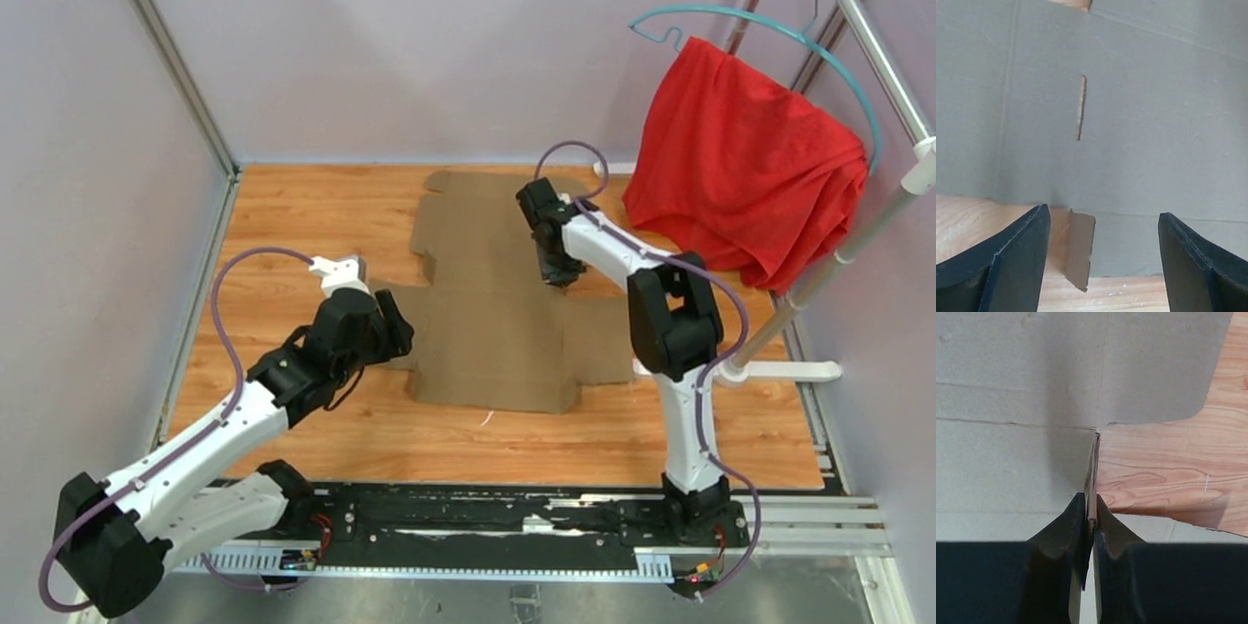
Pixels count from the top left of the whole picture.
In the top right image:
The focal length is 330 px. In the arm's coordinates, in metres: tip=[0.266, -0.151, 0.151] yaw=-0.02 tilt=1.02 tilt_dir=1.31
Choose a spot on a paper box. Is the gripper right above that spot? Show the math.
Paper box: at (1166, 123)
Spot straight below the gripper: (1043, 212)
Offset right in the picture: about 0.117 m
Offset up in the picture: about 0.091 m
Picture right, in the arm's axes = (cos(yaw), sin(yaw)) = (cos(-0.02), sin(-0.02)) = (1.000, -0.020)
Picture up, in the arm's axes = (-sin(yaw), cos(yaw)) = (0.020, 1.000)
Move = offset right * picture right + offset up * picture up = 0.117 * (1.000, -0.020) + 0.091 * (0.020, 1.000) = (0.119, 0.089) m
Target = tip + move = (0.266, -0.151) + (0.119, 0.089) = (0.385, -0.062) m
Length of the move = sqrt(0.119^2 + 0.089^2) = 0.149 m
Lined up (within 0.02 m)? 0.149 >= 0.02, so no
